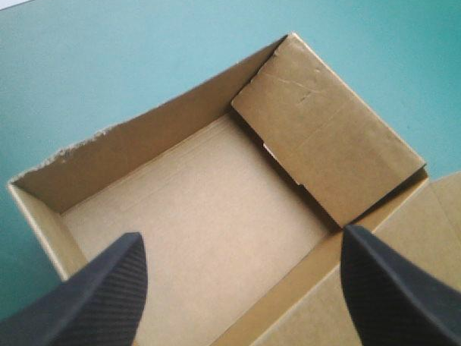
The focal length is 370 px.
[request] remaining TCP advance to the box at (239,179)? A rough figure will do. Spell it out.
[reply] Eleven inches
